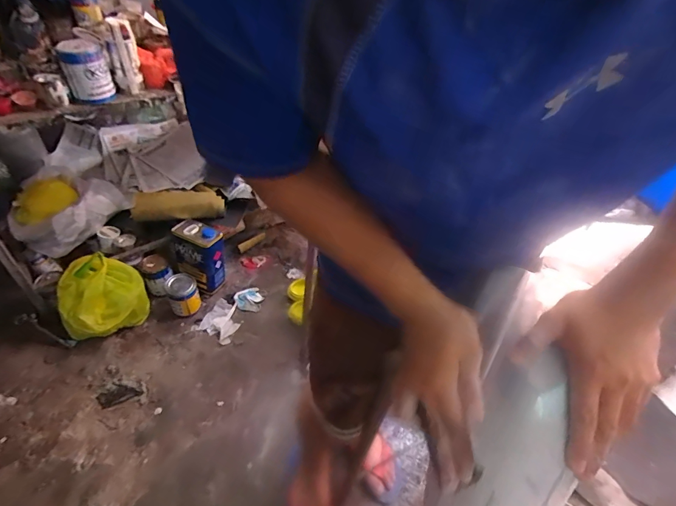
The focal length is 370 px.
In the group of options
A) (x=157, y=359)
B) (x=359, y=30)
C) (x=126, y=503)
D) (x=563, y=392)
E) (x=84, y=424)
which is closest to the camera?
(x=359, y=30)

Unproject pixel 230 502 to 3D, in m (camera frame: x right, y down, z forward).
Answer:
(-0.284, 0.657, 0.976)

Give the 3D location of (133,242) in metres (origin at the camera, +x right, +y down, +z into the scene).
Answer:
(-0.758, -0.041, 1.369)

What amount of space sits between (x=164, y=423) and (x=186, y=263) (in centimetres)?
58.1

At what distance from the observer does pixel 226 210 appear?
58.64 inches

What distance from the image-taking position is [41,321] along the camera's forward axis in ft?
4.037

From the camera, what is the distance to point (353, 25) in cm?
18.4

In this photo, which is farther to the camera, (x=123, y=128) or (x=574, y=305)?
(x=123, y=128)

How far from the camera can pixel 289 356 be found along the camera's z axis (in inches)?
50.52

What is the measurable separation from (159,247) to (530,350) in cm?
135.9

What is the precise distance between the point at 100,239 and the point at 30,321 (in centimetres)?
33.6

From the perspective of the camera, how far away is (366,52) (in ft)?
0.636

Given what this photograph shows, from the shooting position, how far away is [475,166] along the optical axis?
0.803 ft

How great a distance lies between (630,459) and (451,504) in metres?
0.226

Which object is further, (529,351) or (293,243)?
(293,243)

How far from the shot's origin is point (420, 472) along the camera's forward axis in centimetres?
108.7

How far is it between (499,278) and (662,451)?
26.1 centimetres

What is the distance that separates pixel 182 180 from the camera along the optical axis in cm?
151.2

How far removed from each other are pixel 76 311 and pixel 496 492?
4.220 feet

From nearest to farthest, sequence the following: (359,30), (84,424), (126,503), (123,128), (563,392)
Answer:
(359,30), (563,392), (126,503), (84,424), (123,128)

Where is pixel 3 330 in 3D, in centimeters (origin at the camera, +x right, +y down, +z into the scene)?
(-105.5, 24.6, 116.4)

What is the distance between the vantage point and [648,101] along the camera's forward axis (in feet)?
0.685

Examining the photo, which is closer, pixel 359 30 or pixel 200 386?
pixel 359 30
